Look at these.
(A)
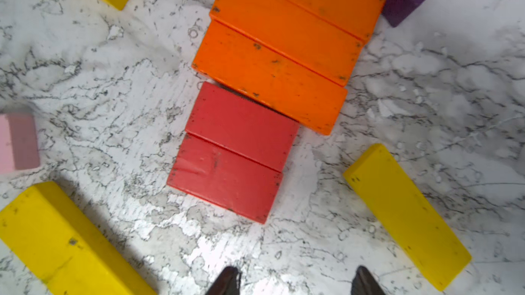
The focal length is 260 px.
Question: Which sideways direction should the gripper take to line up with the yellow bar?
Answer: right

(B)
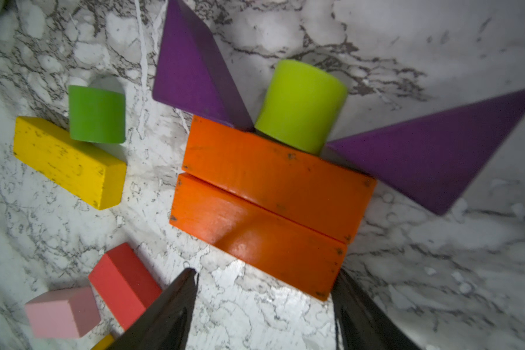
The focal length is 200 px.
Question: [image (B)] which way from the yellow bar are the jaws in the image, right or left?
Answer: right

